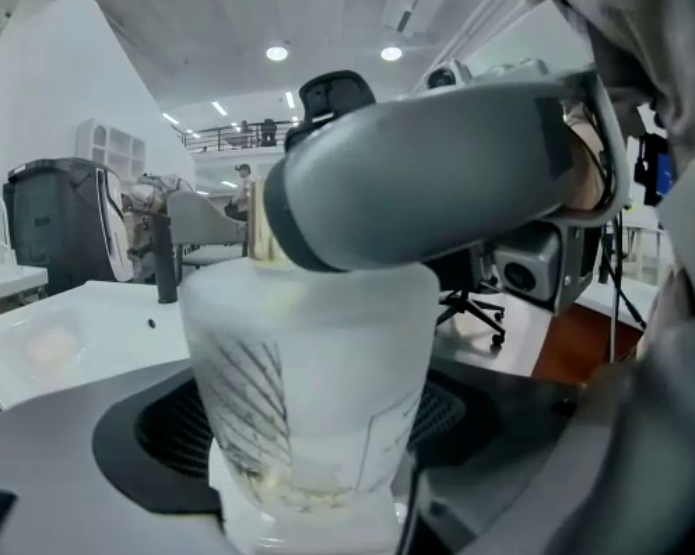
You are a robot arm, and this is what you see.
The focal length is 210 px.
pixel <238, 94> further than 300 centimetres from cam
Yes.
what is distance of pixel <487, 337> to the camera
Estimated at 122 centimetres.
Find the distance between pixel <487, 337> and pixel <209, 74>.
My estimate is 794 centimetres.
what is distance of pixel <209, 90> to the camera
Roughly 387 centimetres from the viewpoint.
What's the z-distance of pixel <130, 344> from the camera?
Its depth is about 29 centimetres.
